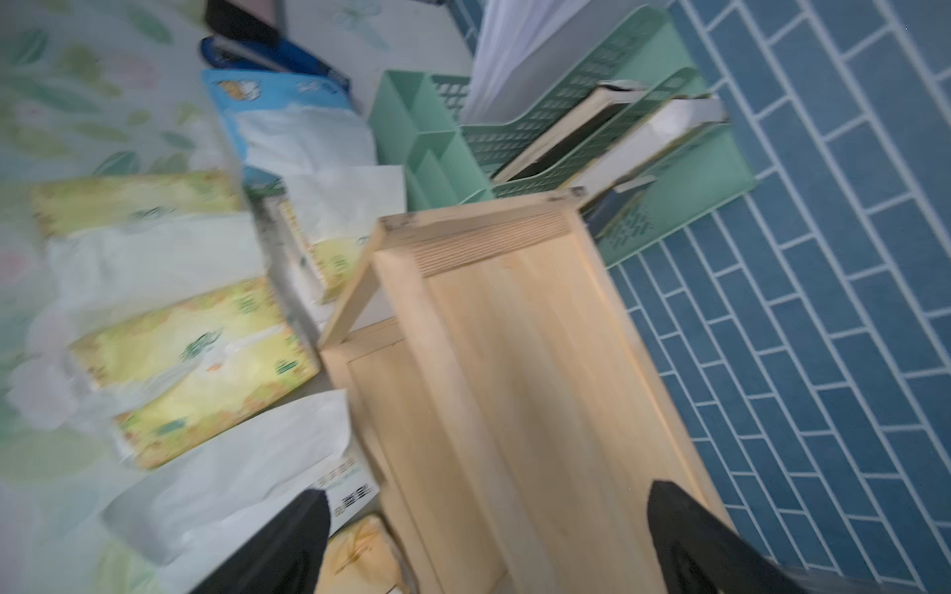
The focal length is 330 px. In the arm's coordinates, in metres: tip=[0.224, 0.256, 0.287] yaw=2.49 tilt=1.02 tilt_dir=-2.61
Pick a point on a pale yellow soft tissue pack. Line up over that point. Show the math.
Pale yellow soft tissue pack: at (90, 203)
Spot straight below the gripper: (403, 490)
Gap right in the picture ~ -0.209 m
Gap up in the picture ~ 0.180 m
Picture right, in the arm's axes = (cos(yaw), sin(yaw)) = (cos(2.49), sin(2.49)) = (-0.795, 0.606)
Picture up, in the arm's axes = (-sin(yaw), cos(yaw)) = (-0.606, -0.795)
Move = gap right * picture right + gap up * picture up = -0.209 * (-0.795, 0.606) + 0.180 * (-0.606, -0.795) = (0.057, -0.270) m
Goal = tip + move = (0.224, 0.256) + (0.057, -0.270) = (0.281, -0.014) m
Distance to move = sqrt(0.057**2 + (-0.270)**2) = 0.276 m
Lined up before the move (within 0.02 m)? 0.276 >= 0.02, so no
